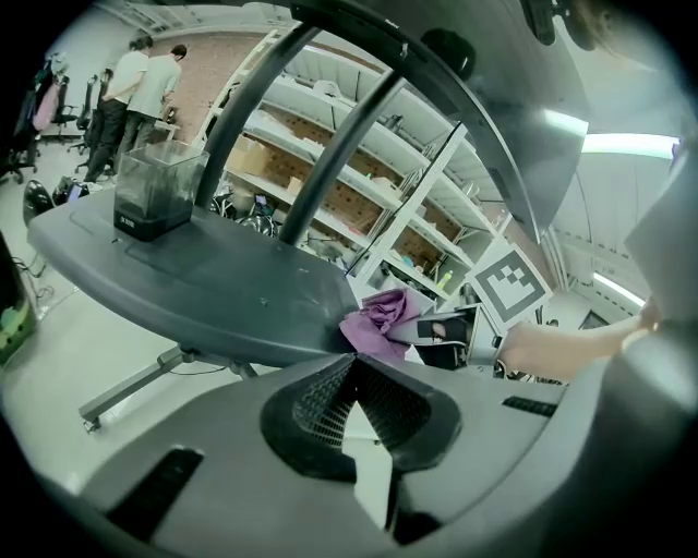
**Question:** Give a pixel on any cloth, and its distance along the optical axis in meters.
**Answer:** (376, 317), 0.2 m

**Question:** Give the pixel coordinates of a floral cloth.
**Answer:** The camera can't see the floral cloth from here.

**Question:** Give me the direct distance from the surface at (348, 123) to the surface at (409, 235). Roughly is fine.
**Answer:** ~1.9 m

